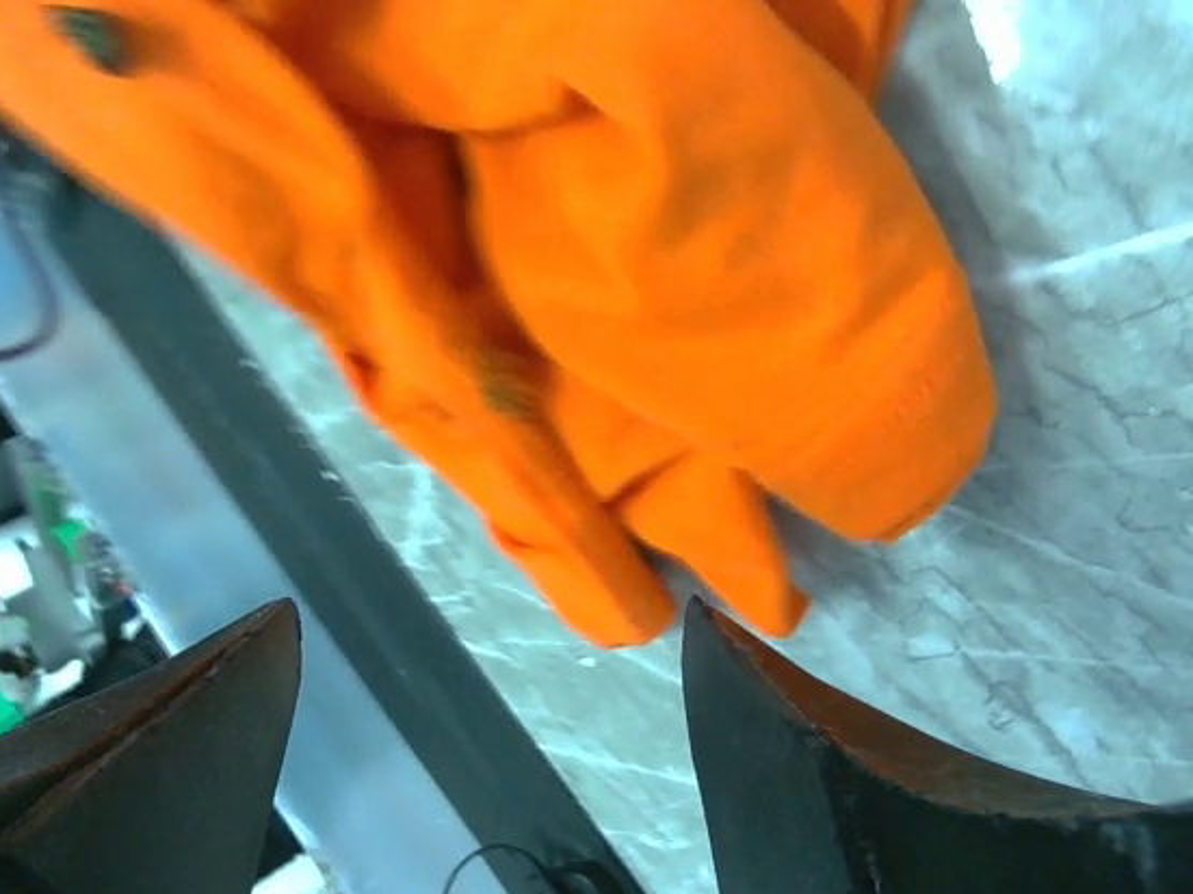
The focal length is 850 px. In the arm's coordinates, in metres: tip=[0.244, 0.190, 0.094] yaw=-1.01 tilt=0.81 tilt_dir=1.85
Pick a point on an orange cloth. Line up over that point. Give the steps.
Orange cloth: pixel (618, 250)
Where the gripper would land: (673, 493)
Offset right in the image ≈ -0.007 m
Offset up in the image ≈ 0.055 m
Image right, in the arm's axes = (cos(yaw), sin(yaw)) = (cos(-1.01), sin(-1.01)) = (0.532, -0.847)
Image up, in the arm's axes = (-sin(yaw), cos(yaw)) = (0.847, 0.532)
Move = offset right × image right + offset up × image up = -0.007 × (0.532, -0.847) + 0.055 × (0.847, 0.532) = (0.043, 0.035) m
Goal = tip + move = (0.244, 0.190) + (0.043, 0.035) = (0.287, 0.225) m
Distance to move = √(0.043² + 0.035²) = 0.055 m
Lined up before moving (within 0.02 m)? 0.055 ≥ 0.02, so no
